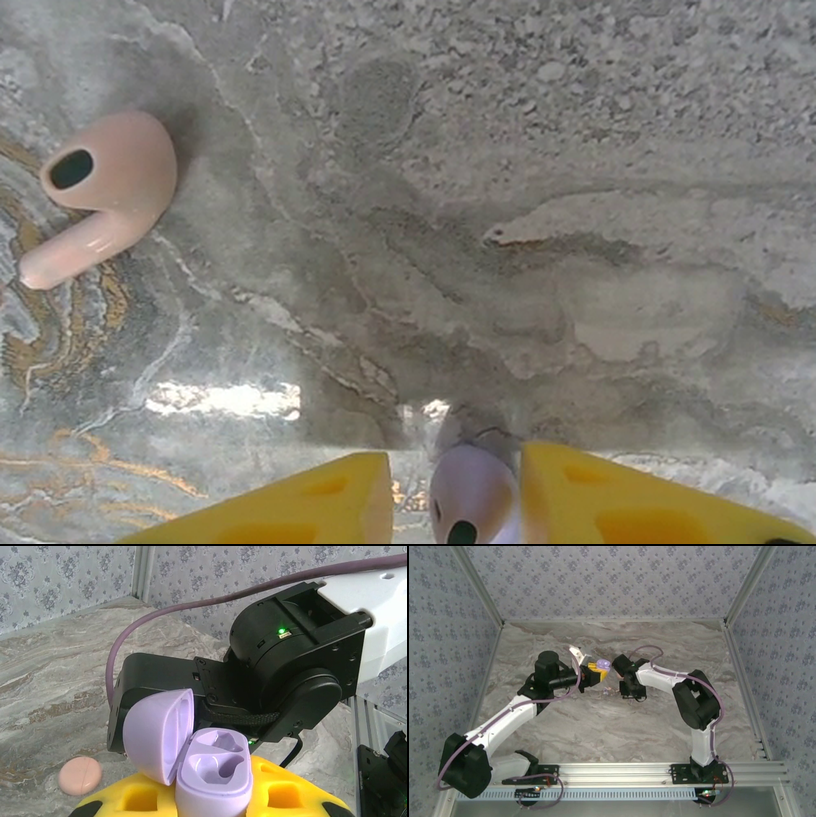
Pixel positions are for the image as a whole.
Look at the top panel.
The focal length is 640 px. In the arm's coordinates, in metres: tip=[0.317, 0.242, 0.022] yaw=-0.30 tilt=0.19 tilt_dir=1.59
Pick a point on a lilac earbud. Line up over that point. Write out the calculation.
Lilac earbud: at (471, 505)
Where the gripper would land: (456, 477)
Error right in the image ≈ 0.003 m
Error up in the image ≈ -0.002 m
Image right, in the arm's axes = (cos(yaw), sin(yaw)) = (cos(-0.30), sin(-0.30)) = (0.955, -0.296)
Image up, in the arm's axes = (-sin(yaw), cos(yaw)) = (0.296, 0.955)
Move = error right · image right + error up · image up = 0.003 · (0.955, -0.296) + (-0.002) · (0.296, 0.955) = (0.002, -0.003) m
New position = tip + move = (0.317, 0.242) + (0.002, -0.003) = (0.319, 0.239) m
Length of the move = √(0.002² + (-0.003)²) = 0.004 m
Already lined up (within 0.02 m)? 0.004 < 0.02, so yes
